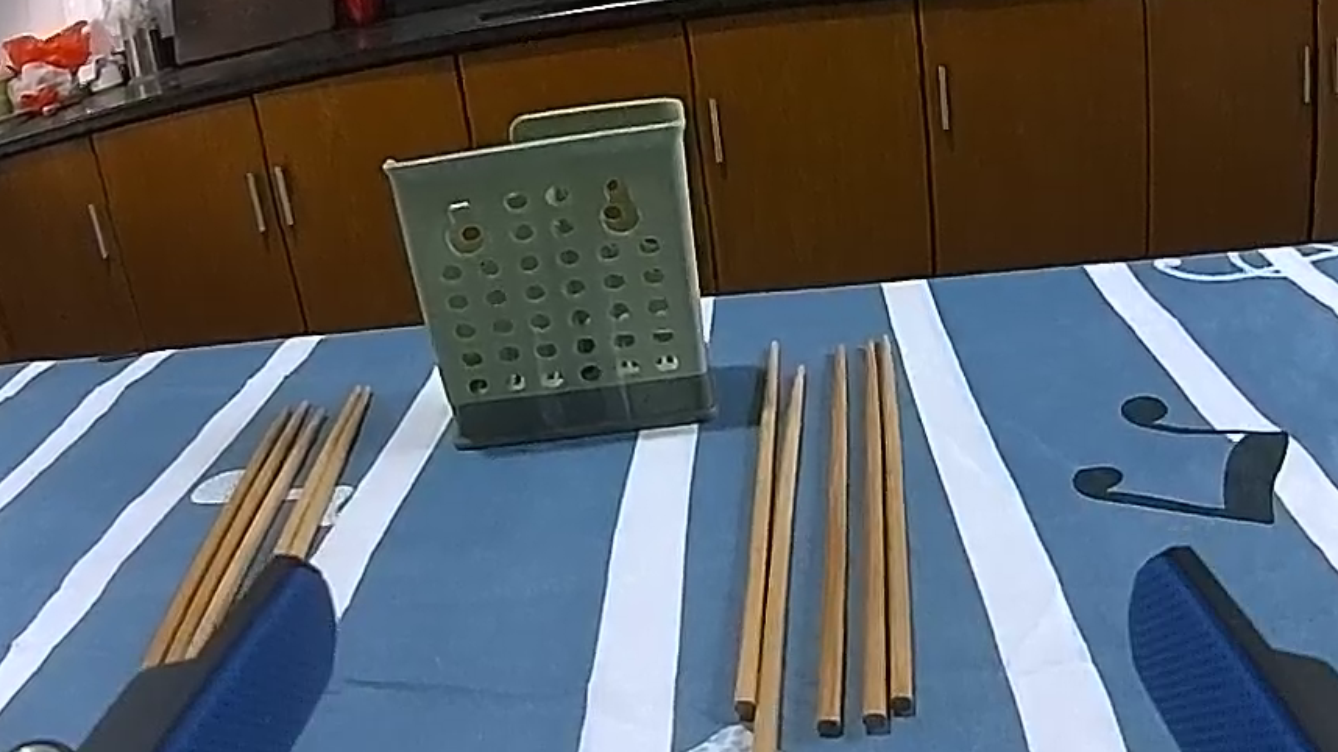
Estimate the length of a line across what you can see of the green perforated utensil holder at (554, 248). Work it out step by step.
True size ≈ 12.8 cm
Opposite edges: (416, 290), (694, 258)
Size in the image = √((694 - 416)² + (290 - 258)²) = 280 px
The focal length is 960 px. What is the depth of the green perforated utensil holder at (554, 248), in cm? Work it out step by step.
Distance = focal length × true size / size in the image = 960 × 12.8 / 280 = 43.9 cm
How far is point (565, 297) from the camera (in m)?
0.43
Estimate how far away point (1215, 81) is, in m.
1.57
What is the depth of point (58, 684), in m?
0.29
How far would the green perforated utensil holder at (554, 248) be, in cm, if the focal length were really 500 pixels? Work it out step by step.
Distance = focal length × true size / size in the image = 500 × 12.8 / 280 = 22.9 cm
